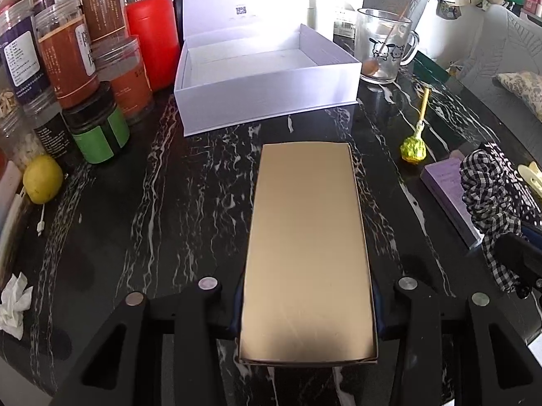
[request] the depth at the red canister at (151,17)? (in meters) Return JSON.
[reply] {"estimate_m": 0.266}
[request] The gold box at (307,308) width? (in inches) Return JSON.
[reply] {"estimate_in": 1.7}
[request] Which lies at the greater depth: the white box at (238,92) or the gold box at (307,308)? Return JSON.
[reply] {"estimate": "white box"}
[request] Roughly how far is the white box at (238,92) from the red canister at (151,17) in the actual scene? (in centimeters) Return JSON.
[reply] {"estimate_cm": 20.1}
